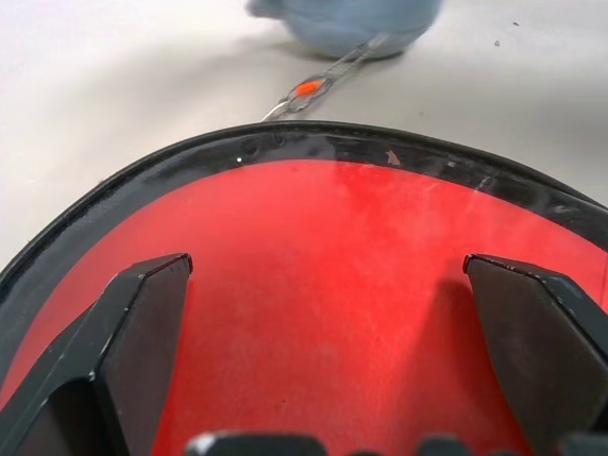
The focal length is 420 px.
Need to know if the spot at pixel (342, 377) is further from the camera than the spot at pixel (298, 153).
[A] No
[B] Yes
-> A
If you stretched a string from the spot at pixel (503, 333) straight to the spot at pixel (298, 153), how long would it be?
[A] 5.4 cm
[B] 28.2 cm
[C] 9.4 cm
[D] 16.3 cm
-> C
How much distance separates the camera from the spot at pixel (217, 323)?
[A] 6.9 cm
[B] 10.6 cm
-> B
